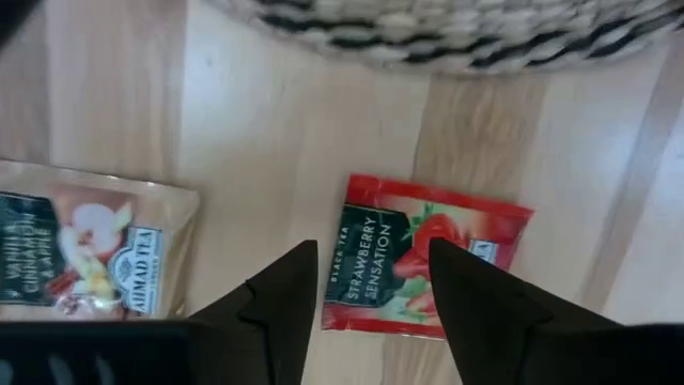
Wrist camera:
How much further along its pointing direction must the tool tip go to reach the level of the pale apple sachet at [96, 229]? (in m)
Looks like 0.014 m.
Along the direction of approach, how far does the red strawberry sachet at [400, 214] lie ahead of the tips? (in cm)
Looks like 2.5 cm.
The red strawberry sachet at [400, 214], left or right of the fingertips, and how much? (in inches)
0.4 in right, roughly.
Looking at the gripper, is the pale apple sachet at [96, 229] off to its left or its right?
Left, as far as I can tell.
